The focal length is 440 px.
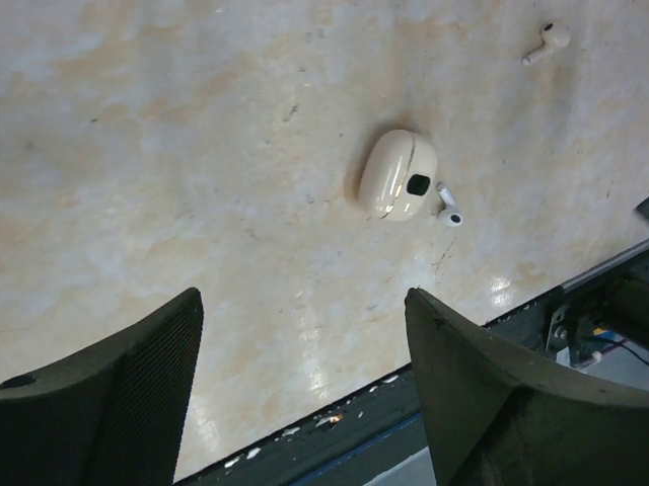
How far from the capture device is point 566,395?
0.067 m

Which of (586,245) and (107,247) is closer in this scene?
(107,247)

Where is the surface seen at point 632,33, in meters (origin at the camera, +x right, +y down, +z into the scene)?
(0.229, -0.156, 0.334)

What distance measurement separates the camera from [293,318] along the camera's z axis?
28.9 cm

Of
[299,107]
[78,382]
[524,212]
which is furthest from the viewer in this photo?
[524,212]

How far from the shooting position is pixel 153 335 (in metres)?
0.099

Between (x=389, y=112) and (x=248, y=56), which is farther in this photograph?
(x=389, y=112)

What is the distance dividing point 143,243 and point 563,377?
0.631ft

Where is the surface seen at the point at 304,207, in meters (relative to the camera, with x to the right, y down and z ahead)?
(-0.012, -0.021, 0.257)

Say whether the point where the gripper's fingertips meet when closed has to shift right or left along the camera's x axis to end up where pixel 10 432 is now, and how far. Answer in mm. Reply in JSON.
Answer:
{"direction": "left", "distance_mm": 30}

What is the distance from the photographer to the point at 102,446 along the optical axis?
7.3cm

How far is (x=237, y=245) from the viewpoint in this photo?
0.804 ft

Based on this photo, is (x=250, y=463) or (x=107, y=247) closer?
(x=107, y=247)

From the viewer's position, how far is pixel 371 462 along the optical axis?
40.1 cm

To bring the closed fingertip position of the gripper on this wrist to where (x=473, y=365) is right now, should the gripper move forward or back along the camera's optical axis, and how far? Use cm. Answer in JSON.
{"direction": "back", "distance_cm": 5.7}

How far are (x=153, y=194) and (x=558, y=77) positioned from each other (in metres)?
0.285

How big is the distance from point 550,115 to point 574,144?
4.6cm

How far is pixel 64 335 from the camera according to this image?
0.217 meters

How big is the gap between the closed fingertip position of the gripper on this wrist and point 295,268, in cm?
12.4

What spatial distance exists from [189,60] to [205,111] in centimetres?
2.4

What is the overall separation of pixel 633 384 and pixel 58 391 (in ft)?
2.652

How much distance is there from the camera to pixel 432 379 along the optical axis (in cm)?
11.7

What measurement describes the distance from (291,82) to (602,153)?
0.302 metres

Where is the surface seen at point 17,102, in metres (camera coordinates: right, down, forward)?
(-0.123, -0.056, 0.168)

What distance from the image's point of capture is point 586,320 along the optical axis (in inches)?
18.81

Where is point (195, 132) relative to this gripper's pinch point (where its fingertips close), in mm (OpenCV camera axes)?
(-55, -73, 58)

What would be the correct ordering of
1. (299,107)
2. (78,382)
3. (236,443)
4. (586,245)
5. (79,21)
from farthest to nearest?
(586,245) → (236,443) → (299,107) → (79,21) → (78,382)
